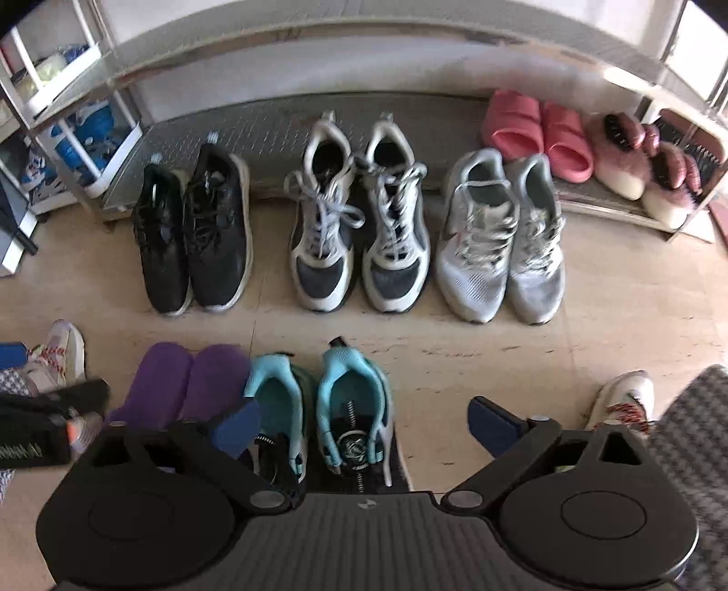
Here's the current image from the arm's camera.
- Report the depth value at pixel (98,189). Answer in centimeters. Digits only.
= 50.7
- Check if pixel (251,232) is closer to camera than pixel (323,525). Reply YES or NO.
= NO.
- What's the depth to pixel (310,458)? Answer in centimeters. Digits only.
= 30.8
